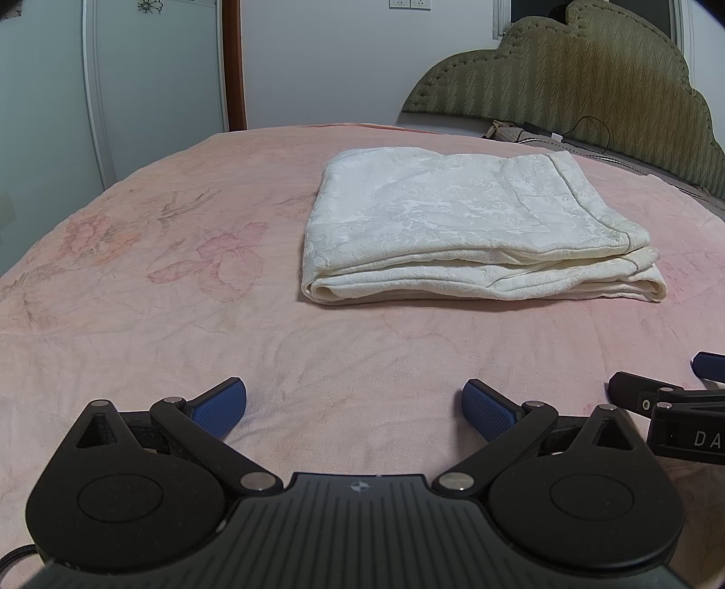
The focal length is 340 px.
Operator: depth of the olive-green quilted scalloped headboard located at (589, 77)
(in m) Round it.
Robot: around 1.02 m
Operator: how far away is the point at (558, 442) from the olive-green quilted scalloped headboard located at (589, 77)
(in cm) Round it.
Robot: around 176 cm
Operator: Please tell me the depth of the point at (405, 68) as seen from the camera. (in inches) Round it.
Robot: around 48 in
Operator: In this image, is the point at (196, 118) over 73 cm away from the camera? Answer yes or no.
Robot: yes
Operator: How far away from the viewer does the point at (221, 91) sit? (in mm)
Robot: around 1035 mm
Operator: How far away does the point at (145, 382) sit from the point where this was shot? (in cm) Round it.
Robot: around 14 cm
